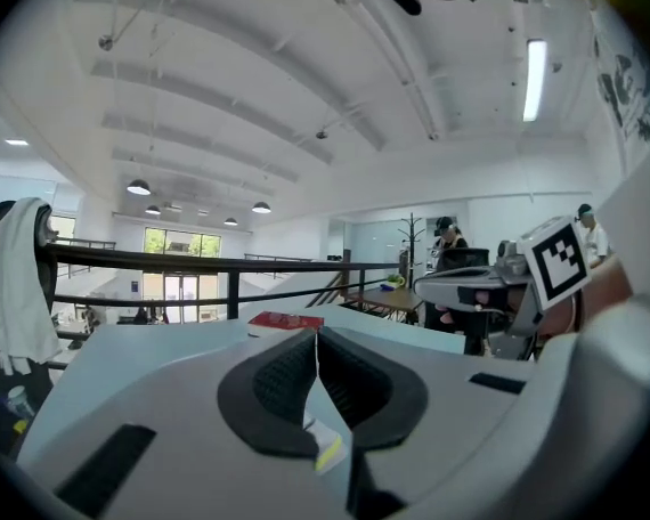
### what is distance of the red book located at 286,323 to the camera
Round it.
0.6 m or so.

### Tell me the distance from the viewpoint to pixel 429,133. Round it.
2.5 m from the camera.

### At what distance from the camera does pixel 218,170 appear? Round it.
It's about 4.2 m away.

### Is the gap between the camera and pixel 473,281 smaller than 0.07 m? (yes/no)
No.

